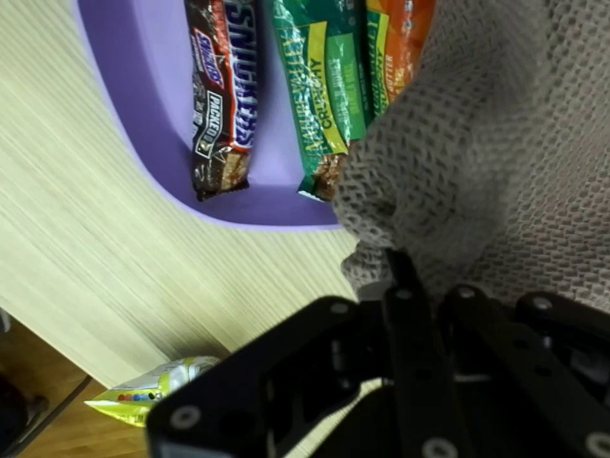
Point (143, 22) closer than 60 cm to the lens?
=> yep
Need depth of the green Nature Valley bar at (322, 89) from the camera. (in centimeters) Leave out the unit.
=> 22.5
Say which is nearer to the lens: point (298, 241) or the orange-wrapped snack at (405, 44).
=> orange-wrapped snack at (405, 44)
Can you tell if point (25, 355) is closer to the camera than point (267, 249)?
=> nope
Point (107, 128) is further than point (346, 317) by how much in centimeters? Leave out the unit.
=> 18.1
